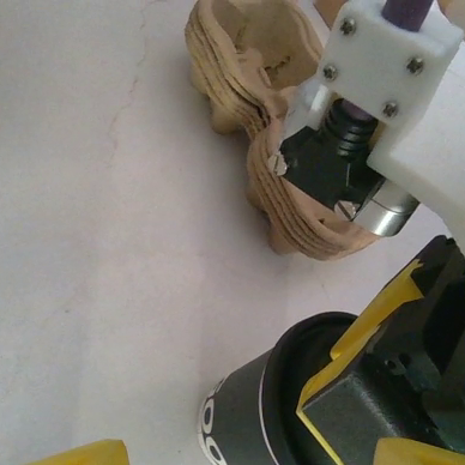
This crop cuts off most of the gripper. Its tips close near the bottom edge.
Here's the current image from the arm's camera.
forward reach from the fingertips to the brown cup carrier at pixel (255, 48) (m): 0.361
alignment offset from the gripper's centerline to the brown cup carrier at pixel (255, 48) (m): right 0.006, up 0.082
